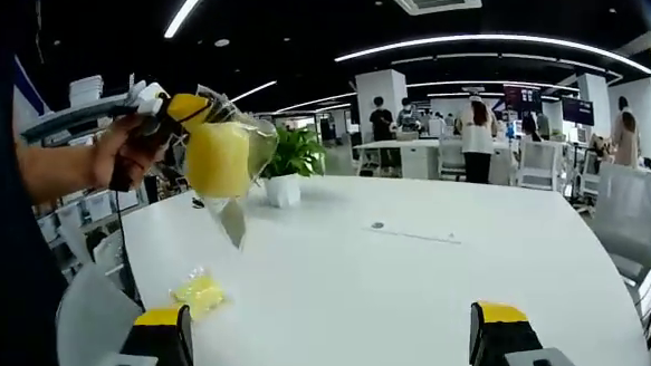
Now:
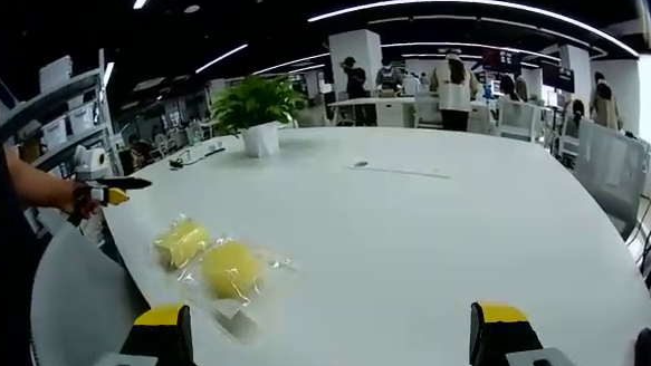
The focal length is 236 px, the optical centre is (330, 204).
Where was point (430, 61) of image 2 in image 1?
[454, 101]
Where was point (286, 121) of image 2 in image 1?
[307, 172]
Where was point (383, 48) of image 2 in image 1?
[408, 88]
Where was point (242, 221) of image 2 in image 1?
[257, 280]
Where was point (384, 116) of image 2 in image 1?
[409, 160]
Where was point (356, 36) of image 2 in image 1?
[382, 76]
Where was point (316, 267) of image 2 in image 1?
[320, 338]
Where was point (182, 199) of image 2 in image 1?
[202, 244]
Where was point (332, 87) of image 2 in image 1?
[358, 127]
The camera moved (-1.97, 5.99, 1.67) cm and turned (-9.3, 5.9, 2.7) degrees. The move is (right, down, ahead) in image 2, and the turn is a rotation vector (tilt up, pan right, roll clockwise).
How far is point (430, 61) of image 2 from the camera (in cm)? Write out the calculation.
In image 1: (454, 101)
Lens distortion: too large to triangulate
Depth by eye ~ 547.7 cm
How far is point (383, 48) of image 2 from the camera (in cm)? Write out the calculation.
In image 1: (408, 88)
Lens distortion: too large to triangulate
Depth by eye ~ 561.4 cm
